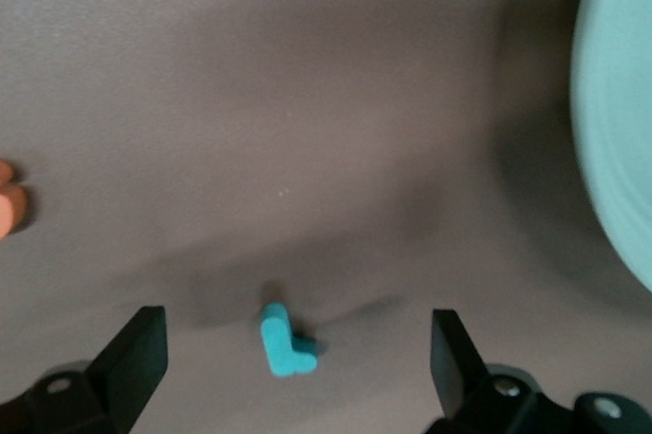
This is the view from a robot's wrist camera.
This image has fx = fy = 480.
The mint-green plate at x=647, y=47: offset from the fingertips, in the hand frame? -> 4 inches right; 4 inches up; 1 inch back.
